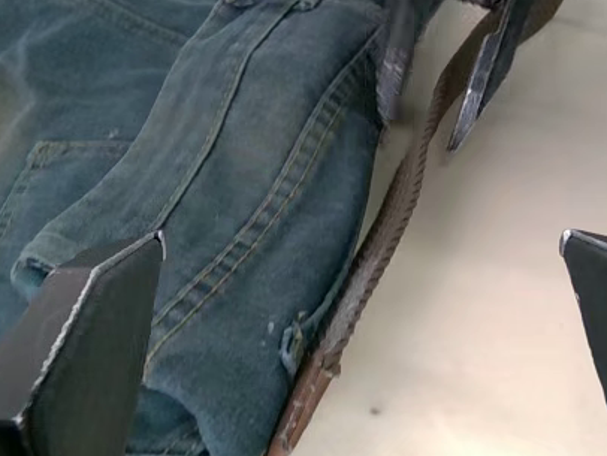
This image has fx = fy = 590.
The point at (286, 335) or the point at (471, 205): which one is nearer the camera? point at (286, 335)
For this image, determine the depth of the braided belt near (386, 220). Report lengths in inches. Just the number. 9.2
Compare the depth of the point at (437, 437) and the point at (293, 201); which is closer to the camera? point at (437, 437)
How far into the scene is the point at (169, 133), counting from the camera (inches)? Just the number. 10.1
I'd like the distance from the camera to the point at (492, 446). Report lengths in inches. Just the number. 7.0
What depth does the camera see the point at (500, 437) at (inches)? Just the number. 7.0
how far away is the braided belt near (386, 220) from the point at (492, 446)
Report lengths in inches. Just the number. 3.7
